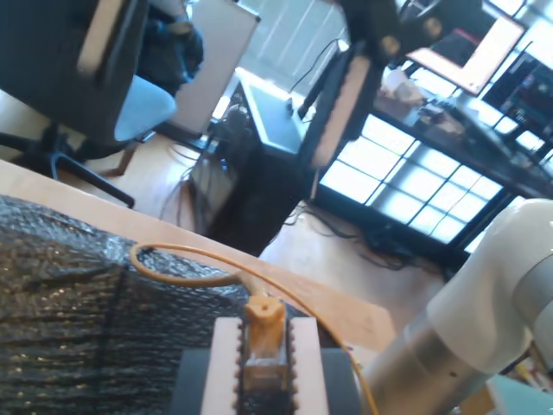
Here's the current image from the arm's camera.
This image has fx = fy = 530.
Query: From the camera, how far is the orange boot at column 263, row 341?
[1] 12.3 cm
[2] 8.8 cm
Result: 1
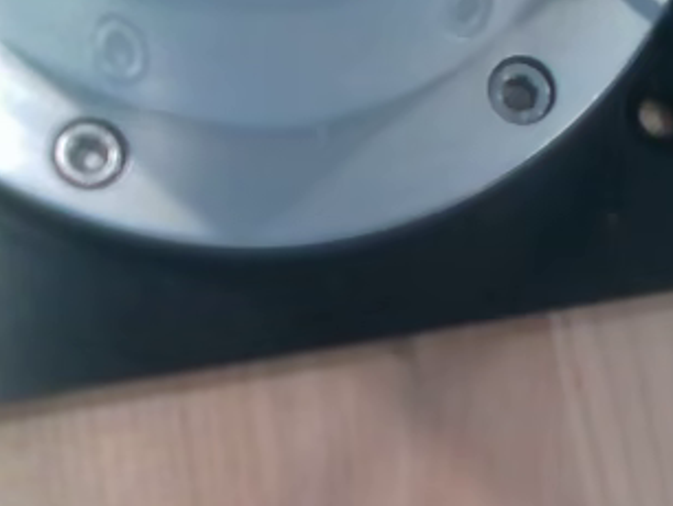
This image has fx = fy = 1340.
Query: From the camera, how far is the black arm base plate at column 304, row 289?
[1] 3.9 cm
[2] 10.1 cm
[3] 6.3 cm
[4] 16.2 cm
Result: 4
